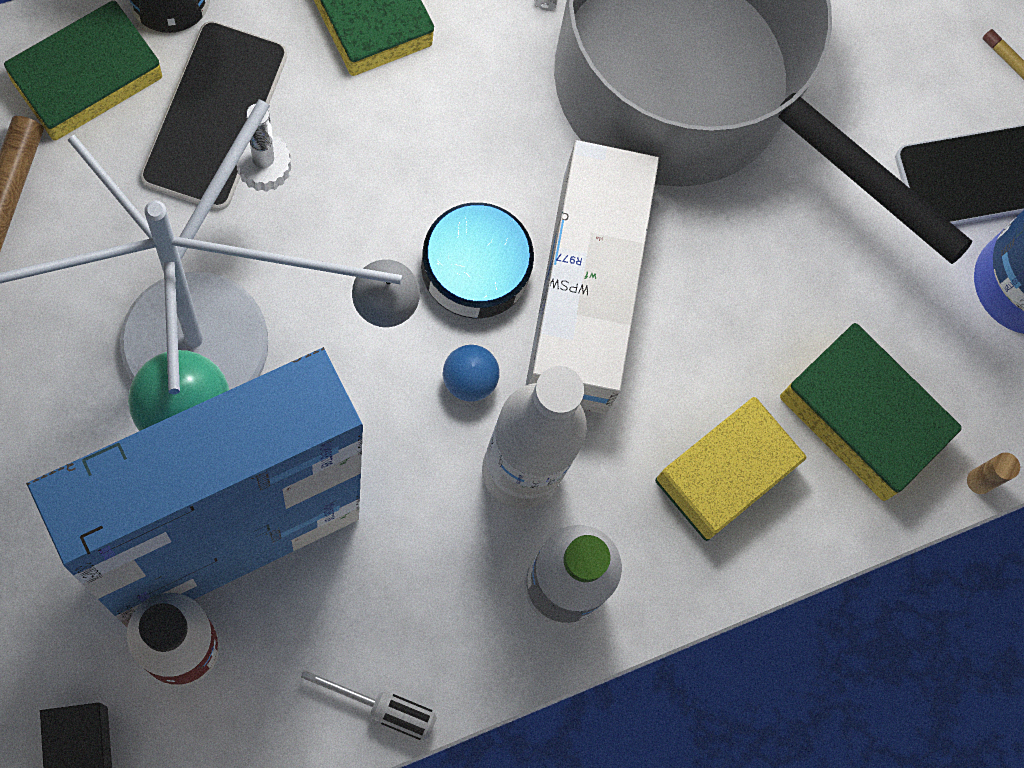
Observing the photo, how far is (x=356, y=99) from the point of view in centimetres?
130.5

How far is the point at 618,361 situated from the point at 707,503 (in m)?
0.125

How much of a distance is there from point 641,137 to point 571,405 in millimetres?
306

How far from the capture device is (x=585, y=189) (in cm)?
122.9

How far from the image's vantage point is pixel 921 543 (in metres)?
1.253

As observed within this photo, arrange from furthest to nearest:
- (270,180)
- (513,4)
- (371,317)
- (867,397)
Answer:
(513,4) → (867,397) → (270,180) → (371,317)

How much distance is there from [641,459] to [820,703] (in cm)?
87.8

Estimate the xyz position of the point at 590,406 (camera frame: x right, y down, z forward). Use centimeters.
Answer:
(5.9, 1.7, 124.1)

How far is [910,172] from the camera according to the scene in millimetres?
1326

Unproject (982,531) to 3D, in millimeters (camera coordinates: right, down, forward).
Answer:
(599, 188, 2090)

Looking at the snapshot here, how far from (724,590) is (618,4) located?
486mm

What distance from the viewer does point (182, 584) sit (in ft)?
3.654

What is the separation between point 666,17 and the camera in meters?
1.347

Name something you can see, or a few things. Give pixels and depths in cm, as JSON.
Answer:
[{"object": "can", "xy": [477, 260], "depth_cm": 124.1}, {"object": "ball", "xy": [385, 296], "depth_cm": 101.4}]

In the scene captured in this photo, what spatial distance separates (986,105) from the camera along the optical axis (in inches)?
53.49

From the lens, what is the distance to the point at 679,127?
120.1 cm

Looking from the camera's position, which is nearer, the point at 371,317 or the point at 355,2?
the point at 371,317

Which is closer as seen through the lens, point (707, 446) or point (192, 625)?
point (192, 625)
